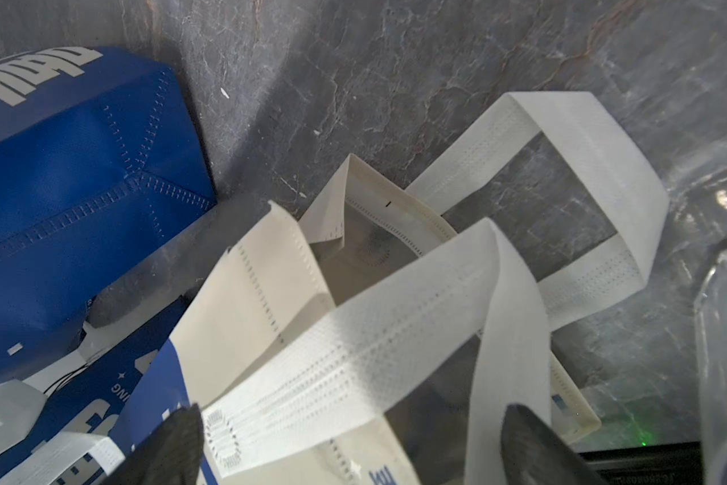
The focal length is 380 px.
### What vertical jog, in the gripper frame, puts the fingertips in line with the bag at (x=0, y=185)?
That's 0.5 cm up, gripper frame.

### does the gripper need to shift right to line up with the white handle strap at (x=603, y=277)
Yep.

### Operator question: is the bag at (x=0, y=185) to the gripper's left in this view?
Yep.

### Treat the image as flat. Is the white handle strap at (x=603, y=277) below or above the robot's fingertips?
In the image, the white handle strap at (x=603, y=277) is above the robot's fingertips.

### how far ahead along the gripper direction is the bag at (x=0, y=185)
Estimated 12.4 cm.

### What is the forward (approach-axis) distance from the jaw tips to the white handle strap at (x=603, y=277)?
The white handle strap at (x=603, y=277): 9.5 cm.

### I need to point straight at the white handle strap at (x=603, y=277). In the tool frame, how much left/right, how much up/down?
It's 12.5 cm right and 2.8 cm down.

